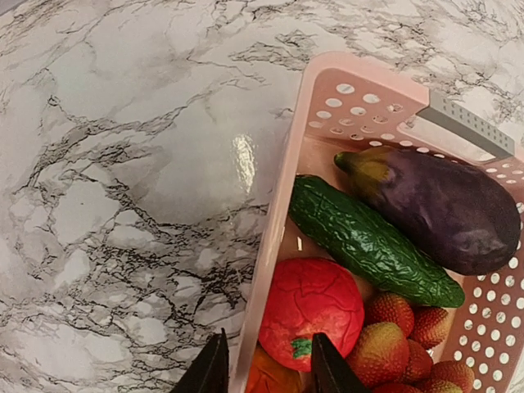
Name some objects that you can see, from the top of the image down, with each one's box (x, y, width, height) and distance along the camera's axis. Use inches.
- pink plastic basket: [229, 52, 295, 341]; 5.2 in
- purple eggplant: [335, 147, 186, 128]; 5.4 in
- green cucumber: [289, 175, 176, 133]; 5.7 in
- red tomato: [259, 258, 105, 114]; 4.8 in
- red strawberry: [365, 292, 49, 45]; 6.3 in
- red strawberry: [409, 307, 43, 43]; 6.3 in
- red strawberry: [347, 323, 62, 65]; 4.9 in
- red strawberry: [399, 340, 34, 44]; 5.2 in
- red strawberry: [431, 360, 44, 33]; 5.1 in

